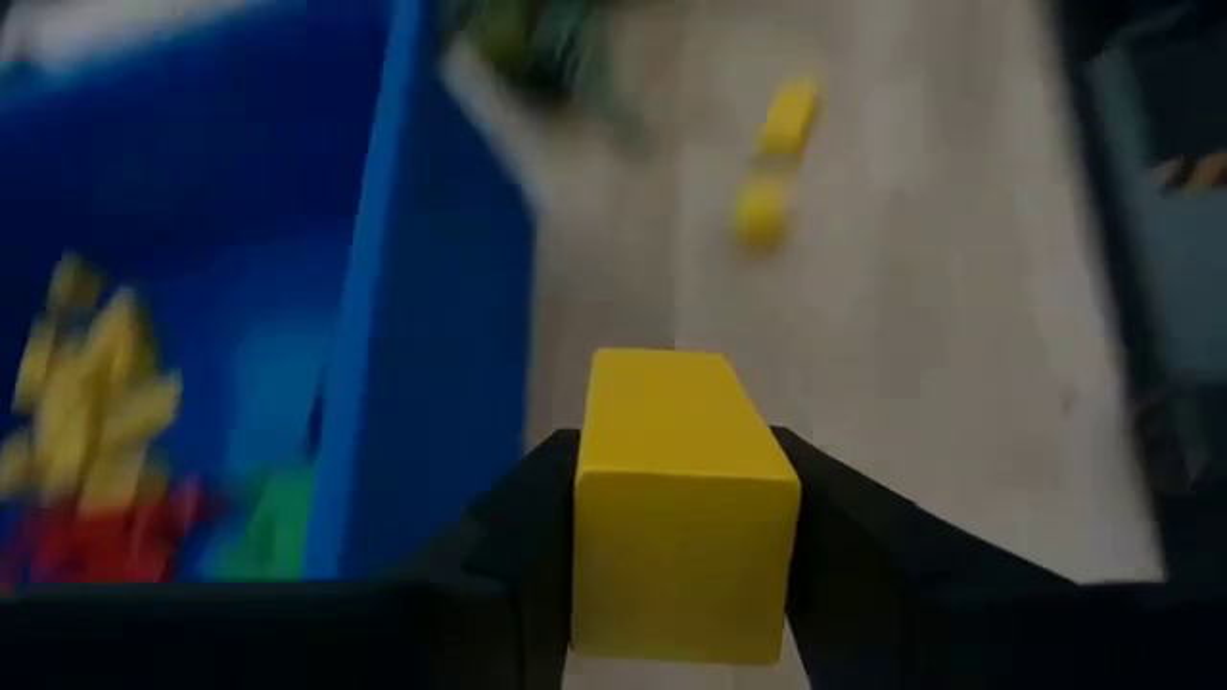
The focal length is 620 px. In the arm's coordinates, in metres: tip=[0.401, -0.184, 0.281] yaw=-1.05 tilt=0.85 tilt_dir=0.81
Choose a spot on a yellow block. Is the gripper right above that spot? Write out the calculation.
Yellow block: at (685, 503)
Where the gripper would land: (674, 458)
Gap right in the picture: about 0.007 m
Gap up in the picture: about -0.014 m
Picture right, in the arm's axes = (cos(yaw), sin(yaw)) = (cos(-1.05), sin(-1.05)) = (0.498, -0.867)
Picture up, in the arm's axes = (-sin(yaw), cos(yaw)) = (0.867, 0.498)
Move = gap right * picture right + gap up * picture up = 0.007 * (0.498, -0.867) + (-0.014) * (0.867, 0.498) = (-0.009, -0.013) m
New position = tip + move = (0.401, -0.184) + (-0.009, -0.013) = (0.392, -0.197) m
Length of the move = sqrt((-0.009)^2 + (-0.013)^2) = 0.016 m
Lined up (within 0.02 m)? 0.016 < 0.02, so yes
